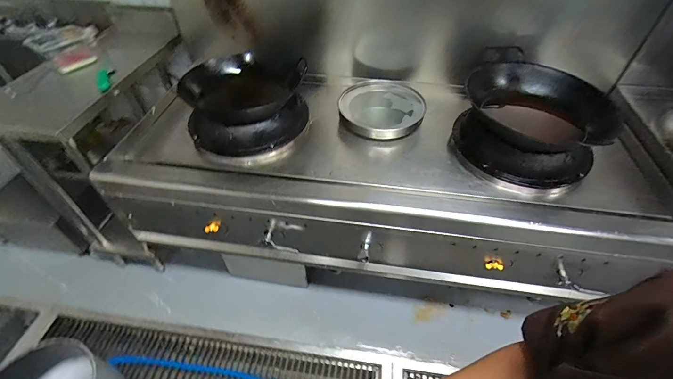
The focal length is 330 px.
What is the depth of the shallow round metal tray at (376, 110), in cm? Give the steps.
Opposite edges: (338, 109), (426, 109)
True size ≈ 33.0 cm
Size in pixels = 426 - 338 = 88 px
Depth = focal length · true size / size in pixels = 330 · 33.0 / 88 = 123.8 cm
